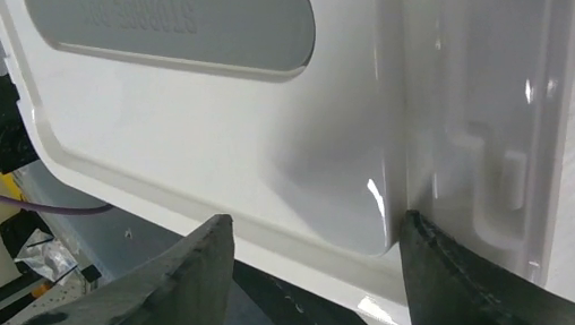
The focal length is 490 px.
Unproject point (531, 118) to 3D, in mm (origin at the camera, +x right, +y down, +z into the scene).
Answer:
(54, -10, 104)

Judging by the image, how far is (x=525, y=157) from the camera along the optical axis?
4.29 inches

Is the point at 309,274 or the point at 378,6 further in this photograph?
the point at 309,274

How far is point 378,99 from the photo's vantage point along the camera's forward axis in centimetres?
12.1

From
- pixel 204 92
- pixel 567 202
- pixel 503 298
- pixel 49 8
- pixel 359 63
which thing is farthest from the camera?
pixel 567 202

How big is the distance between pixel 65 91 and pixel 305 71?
0.15 meters

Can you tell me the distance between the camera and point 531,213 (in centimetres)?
11.4

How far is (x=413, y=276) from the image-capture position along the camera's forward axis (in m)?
0.13

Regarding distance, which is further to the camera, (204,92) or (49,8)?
(49,8)

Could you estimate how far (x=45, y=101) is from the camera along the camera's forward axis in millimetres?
255

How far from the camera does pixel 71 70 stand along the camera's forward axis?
22.1 centimetres

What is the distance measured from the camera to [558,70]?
10.0 centimetres

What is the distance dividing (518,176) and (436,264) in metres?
0.03

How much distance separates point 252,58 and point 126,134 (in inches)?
3.72

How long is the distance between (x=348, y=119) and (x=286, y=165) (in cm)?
3.4

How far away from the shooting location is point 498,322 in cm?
6.8

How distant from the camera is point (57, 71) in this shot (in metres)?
0.23

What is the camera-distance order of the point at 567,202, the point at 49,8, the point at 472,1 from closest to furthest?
the point at 472,1 < the point at 49,8 < the point at 567,202

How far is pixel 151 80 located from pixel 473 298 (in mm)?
143

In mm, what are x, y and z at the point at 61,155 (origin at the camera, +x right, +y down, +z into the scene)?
(-120, -4, 265)

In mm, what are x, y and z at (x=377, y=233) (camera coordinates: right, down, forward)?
(26, 21, 144)

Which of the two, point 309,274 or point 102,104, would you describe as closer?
point 309,274
